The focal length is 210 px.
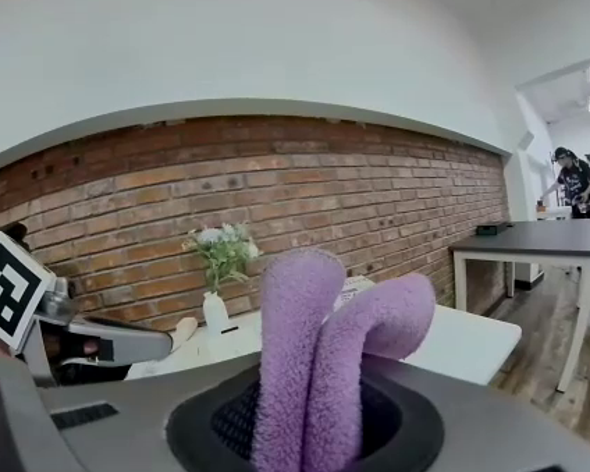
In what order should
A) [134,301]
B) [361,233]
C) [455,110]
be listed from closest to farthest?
[134,301]
[361,233]
[455,110]

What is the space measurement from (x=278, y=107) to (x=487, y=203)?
1781mm

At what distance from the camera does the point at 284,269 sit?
3.91 inches

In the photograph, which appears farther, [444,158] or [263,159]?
[444,158]

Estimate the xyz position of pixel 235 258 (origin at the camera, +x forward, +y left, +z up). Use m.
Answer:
(0.577, 0.166, -0.062)

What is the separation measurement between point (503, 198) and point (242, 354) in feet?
8.107

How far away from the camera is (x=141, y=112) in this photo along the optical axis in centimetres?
50.1

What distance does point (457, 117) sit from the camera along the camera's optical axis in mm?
997

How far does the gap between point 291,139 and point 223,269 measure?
0.540 m

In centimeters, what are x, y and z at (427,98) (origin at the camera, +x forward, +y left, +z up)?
(89.4, -69.7, 75.0)

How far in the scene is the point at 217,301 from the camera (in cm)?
55.2

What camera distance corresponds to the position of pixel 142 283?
587 mm

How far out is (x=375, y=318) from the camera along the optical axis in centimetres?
7.6

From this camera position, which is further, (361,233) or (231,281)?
(361,233)

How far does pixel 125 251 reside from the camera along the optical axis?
1.884 feet

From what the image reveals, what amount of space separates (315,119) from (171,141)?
1.824 ft

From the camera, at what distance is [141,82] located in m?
0.473

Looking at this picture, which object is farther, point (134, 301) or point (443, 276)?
point (443, 276)

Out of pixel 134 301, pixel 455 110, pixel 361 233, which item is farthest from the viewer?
pixel 455 110

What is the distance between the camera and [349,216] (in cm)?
85.1

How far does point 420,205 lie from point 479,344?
0.892 metres

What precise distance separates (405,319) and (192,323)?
663 millimetres

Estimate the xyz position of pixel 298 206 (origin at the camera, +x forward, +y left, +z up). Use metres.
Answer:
(0.775, -0.012, 0.109)
